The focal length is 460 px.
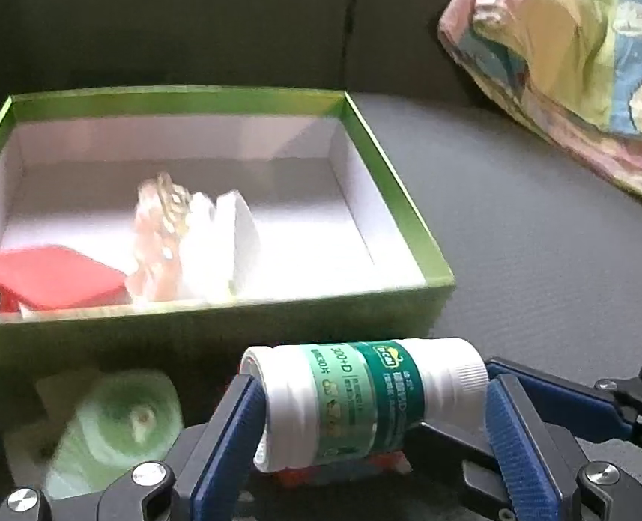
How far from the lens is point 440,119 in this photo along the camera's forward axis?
0.542 metres

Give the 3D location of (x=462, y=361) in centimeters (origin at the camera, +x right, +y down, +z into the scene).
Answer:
(4.7, 3.4, 14.8)

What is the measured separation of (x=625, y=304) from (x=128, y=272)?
420mm

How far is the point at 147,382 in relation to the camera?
19.2 centimetres

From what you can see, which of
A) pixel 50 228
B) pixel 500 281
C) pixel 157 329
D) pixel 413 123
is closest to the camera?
pixel 157 329

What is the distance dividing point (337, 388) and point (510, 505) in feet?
0.190

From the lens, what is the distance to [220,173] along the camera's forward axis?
36.7cm

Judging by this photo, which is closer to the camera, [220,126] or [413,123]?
[220,126]

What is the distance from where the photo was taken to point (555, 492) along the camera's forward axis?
67mm

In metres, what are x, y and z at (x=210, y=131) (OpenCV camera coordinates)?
(-0.090, -0.103, 0.356)

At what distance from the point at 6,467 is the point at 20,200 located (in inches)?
8.10

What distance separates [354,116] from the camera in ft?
1.127

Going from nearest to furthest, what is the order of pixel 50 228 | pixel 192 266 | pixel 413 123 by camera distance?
pixel 192 266
pixel 50 228
pixel 413 123

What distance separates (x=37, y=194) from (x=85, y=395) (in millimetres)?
205

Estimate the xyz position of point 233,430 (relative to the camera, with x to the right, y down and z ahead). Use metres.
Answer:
(-0.020, 0.037, 0.095)

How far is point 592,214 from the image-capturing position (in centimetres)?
47.7

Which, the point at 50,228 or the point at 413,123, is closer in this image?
the point at 50,228

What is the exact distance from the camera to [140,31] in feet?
1.485

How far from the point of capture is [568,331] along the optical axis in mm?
319

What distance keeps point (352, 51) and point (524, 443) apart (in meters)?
0.565

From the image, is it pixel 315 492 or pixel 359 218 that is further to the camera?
pixel 359 218

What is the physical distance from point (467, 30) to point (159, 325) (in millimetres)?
546

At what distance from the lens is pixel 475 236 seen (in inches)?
14.95
